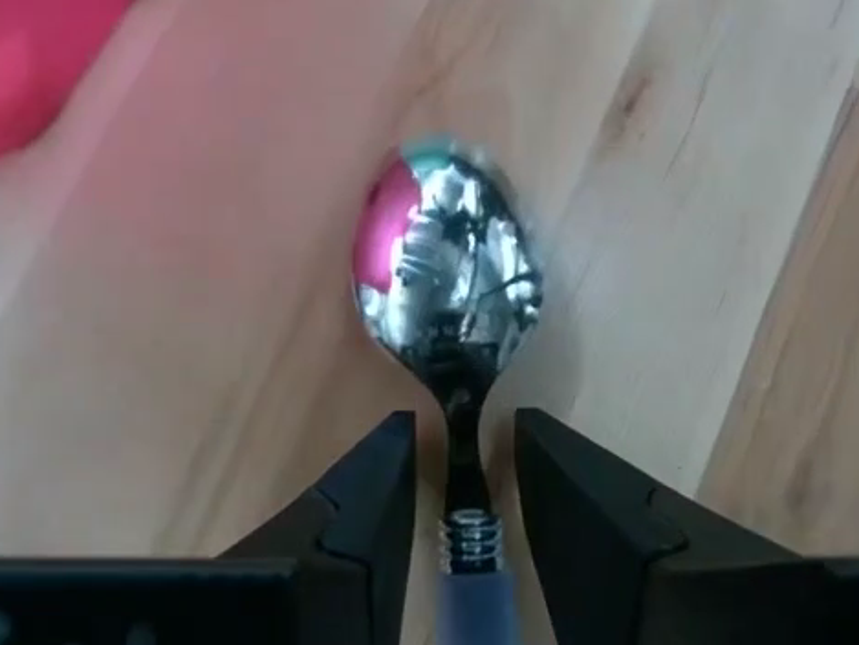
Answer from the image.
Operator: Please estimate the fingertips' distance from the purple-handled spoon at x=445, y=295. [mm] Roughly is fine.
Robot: The purple-handled spoon at x=445, y=295 is located 29 millimetres from the end effector's fingertips.
